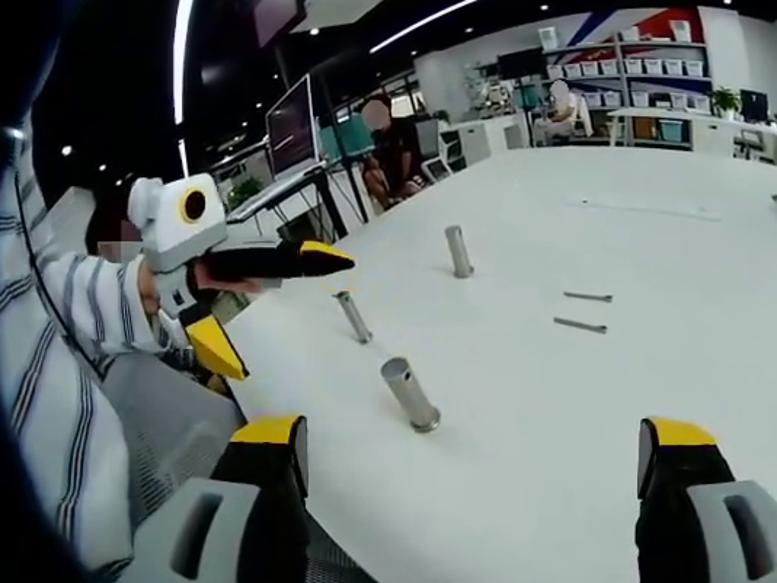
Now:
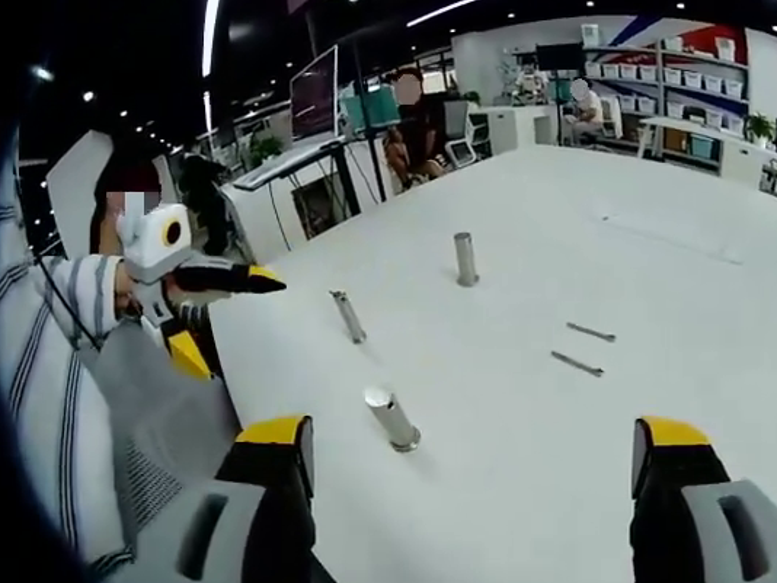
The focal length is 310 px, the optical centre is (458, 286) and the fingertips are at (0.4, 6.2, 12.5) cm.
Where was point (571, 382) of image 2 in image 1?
[576, 344]
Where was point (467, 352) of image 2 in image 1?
[473, 332]
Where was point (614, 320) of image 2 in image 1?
[608, 284]
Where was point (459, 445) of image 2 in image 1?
[477, 416]
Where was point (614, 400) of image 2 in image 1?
[620, 356]
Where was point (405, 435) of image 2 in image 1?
[424, 414]
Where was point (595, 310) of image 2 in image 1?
[588, 278]
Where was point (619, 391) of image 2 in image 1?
[623, 347]
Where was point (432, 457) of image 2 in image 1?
[451, 434]
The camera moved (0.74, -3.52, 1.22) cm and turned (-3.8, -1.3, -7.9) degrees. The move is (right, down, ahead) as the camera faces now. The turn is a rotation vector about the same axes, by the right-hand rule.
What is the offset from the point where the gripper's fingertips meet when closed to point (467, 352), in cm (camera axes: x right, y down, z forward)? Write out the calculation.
Match in image 1: (473, 332)
Lens distortion: small
With the camera's turn undone = (473, 332) rotated by (3.8, 1.3, 7.9) degrees = (475, 313)
Shift in y = 313 − 352 = -39 px
Pixels from centre = 313 − 286 = 27 px
Depth = (focal length × move down − pixels from centre × move ahead) ÷ shift = (310 × (-3.52) − 27 × 1.22) ÷ (-39) = (-1091.2 − 32.94) ÷ (-39) = -1124.14 ÷ (-39) = 28.8 cm
Right of the camera ≈ 0.9 cm
Down from the camera ≈ 6.3 cm
From the fingertips = (right, down, depth) − fingertips = (0.9, 6.3, 28.8) − (0.4, 6.2, 12.5) = (0.5, 0.1, 16.3) cm
Between the fingers? no
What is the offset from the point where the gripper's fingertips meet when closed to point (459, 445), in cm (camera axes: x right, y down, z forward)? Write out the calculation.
Match in image 1: (477, 416)
Lens distortion: too large to triangulate
Depth by eye ≈ 21.2 cm
Right of the camera ≈ 0.1 cm
Down from the camera ≈ 12.1 cm
From the fingertips = (right, down, depth) − fingertips = (0.1, 12.1, 21.2) − (0.4, 6.2, 12.5) = (-0.3, 5.9, 8.7) cm
Between the fingers? no
